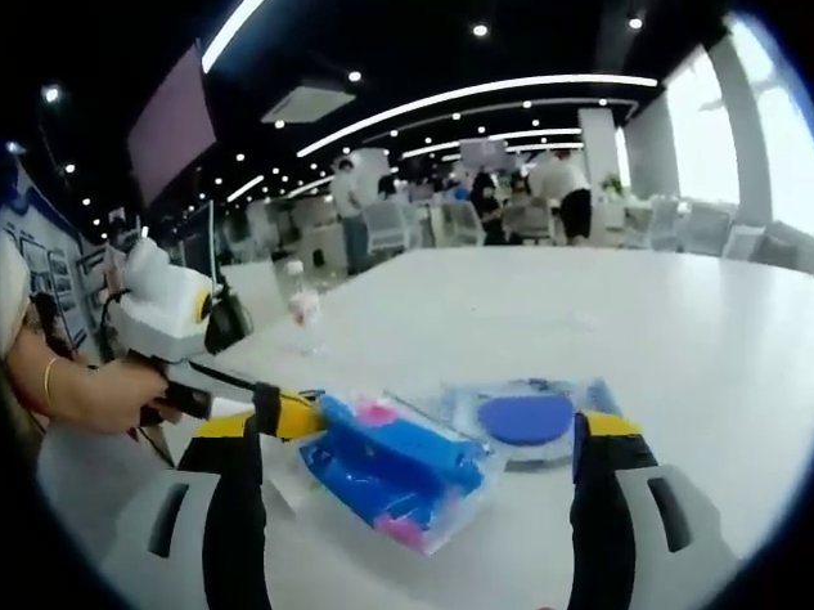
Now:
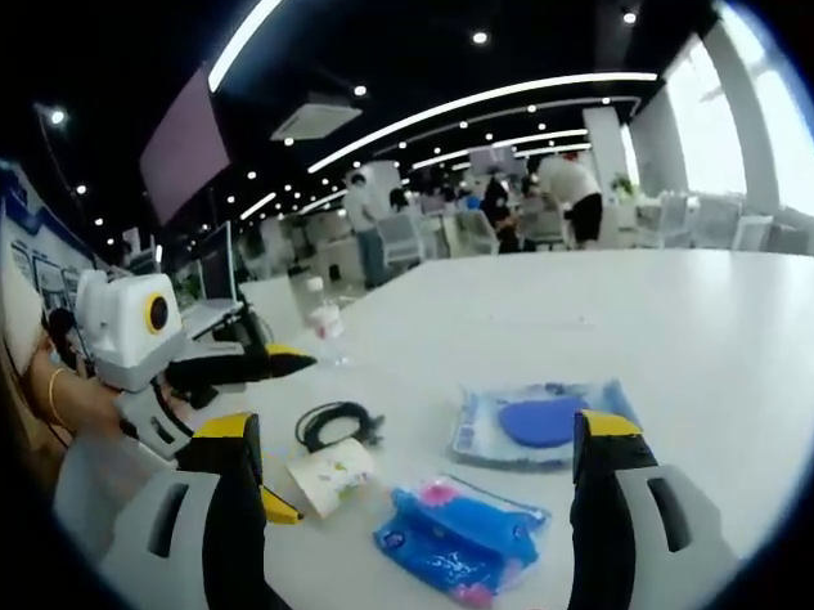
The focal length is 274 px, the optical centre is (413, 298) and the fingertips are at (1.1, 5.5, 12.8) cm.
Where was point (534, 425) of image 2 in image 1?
[516, 421]
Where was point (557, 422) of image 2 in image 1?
[540, 419]
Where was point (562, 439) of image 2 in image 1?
[546, 437]
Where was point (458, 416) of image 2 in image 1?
[437, 410]
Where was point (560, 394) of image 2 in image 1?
[543, 390]
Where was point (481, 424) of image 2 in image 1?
[461, 418]
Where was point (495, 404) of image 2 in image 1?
[477, 399]
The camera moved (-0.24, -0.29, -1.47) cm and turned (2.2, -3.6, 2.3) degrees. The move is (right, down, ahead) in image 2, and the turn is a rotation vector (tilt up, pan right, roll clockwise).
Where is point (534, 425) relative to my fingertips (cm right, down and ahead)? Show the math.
Same point in image 1: (516, 421)
Lens distortion: too large to triangulate
Estimated depth ≈ 26.0 cm
Right of the camera ≈ 13.5 cm
Down from the camera ≈ 14.1 cm
From the fingertips = (right, down, depth) - fingertips = (13.5, 14.1, 26.0) - (1.1, 5.5, 12.8) = (12.4, 8.6, 13.2) cm
Would closing now pinch that exact spot? no
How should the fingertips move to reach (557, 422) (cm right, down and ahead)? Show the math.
Same point in image 1: (540, 419)
Lens distortion: too large to triangulate
Estimated depth ≈ 25.0 cm
Right of the camera ≈ 16.0 cm
Down from the camera ≈ 13.8 cm
From the fingertips = (right, down, depth) - fingertips = (16.0, 13.8, 25.0) - (1.1, 5.5, 12.8) = (14.9, 8.3, 12.2) cm
Would closing now pinch that exact spot? no
